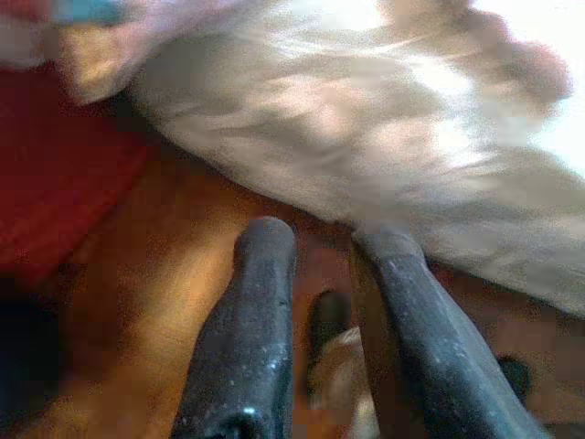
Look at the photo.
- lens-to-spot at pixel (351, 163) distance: 31.0 cm.
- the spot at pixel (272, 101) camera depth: 29.5 cm.
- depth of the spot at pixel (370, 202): 35.0 cm.
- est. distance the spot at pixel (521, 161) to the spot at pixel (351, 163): 12.9 cm.
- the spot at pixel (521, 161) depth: 27.4 cm.
